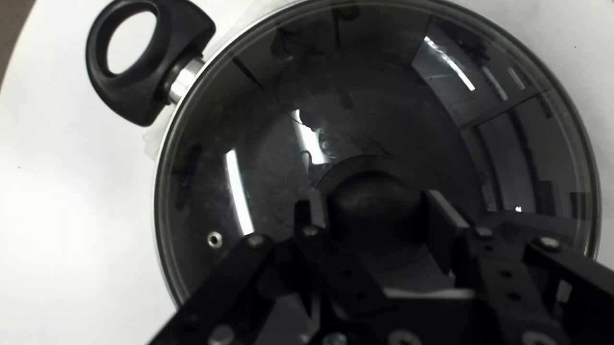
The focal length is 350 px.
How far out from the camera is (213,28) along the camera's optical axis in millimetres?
221

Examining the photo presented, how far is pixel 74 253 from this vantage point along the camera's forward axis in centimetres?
32.5

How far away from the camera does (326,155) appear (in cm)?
21.0

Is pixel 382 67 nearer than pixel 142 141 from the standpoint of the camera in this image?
Yes

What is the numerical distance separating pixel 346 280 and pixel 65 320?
34.9cm

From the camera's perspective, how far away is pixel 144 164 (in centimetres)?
31.7

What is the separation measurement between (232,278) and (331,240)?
37 millimetres

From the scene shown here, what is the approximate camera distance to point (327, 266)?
0.099 meters

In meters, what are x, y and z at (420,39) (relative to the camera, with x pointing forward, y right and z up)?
(0.202, 0.064, 0.077)

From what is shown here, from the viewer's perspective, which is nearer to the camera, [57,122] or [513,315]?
[513,315]

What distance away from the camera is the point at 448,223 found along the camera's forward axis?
0.139 m

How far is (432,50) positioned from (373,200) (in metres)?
0.106

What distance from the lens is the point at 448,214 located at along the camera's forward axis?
0.143 metres

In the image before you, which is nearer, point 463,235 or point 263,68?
point 463,235

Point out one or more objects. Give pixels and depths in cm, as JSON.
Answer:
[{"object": "lid", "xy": [379, 110], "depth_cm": 21.3}]

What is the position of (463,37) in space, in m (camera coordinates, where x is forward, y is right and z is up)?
(0.197, 0.086, 0.076)

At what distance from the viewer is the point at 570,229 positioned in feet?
0.651

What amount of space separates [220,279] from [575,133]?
7.97 inches
